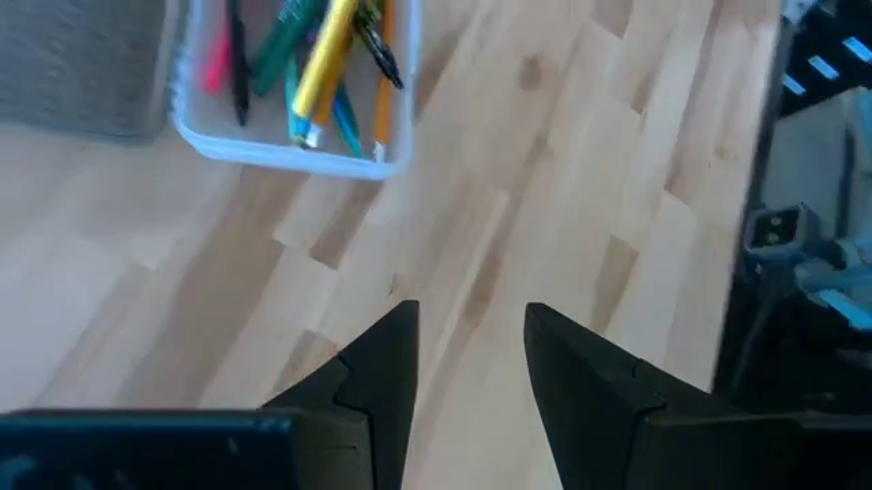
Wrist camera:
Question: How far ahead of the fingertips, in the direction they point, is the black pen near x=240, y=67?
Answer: 19.7 cm

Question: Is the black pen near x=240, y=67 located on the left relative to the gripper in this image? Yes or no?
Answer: Yes

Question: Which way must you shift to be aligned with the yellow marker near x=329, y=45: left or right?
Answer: Left

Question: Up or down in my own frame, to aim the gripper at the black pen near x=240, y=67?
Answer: Up

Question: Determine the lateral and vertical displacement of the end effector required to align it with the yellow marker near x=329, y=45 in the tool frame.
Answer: Left by 7.9 cm, then up by 8.1 cm

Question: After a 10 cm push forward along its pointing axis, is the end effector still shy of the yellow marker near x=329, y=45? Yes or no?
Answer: Yes

